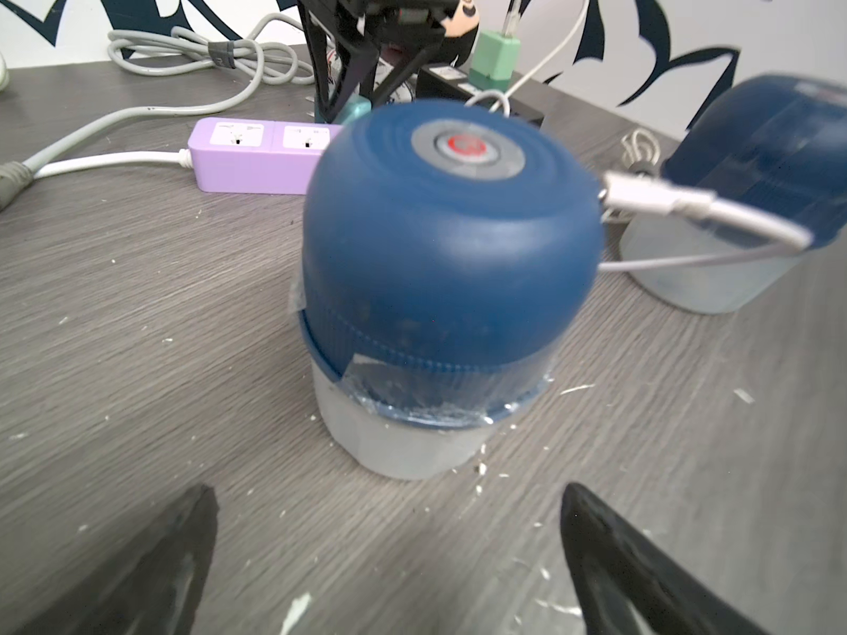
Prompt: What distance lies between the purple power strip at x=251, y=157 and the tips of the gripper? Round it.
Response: 23 centimetres

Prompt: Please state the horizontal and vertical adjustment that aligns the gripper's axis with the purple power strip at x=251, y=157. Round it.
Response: left by 9 centimetres / up by 6 centimetres

